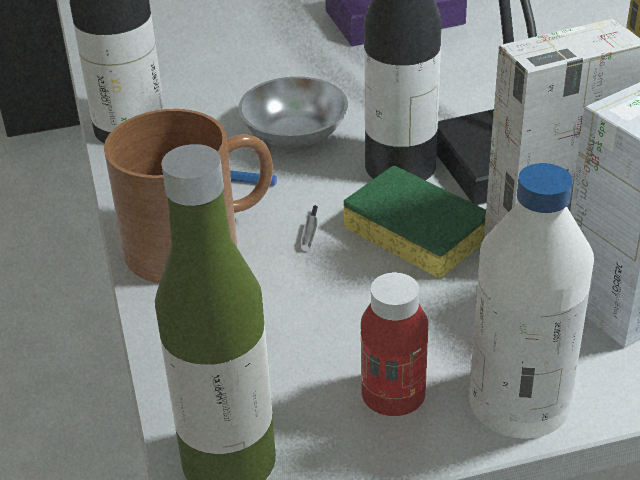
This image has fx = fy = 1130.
Between the plug located at <309, 230> and the bottle located at <212, 330>, the more distant from the lens is the plug.
By my estimate, the bowl located at <293, 110> is 1.022 m from the camera.
The estimated depth of the sponge located at <415, 220> from the camera is 0.858 m.
Relative to the camera, pixel <401, 232> sits at a depth of 0.849 m.
Taking pixel <568, 421> as the reference, pixel <384, 242> is farther away by 0.134 m.
Pixel <571, 52> sits 0.751 m from the camera.
The distance between the lens and pixel <87, 445> is 1.641 m.
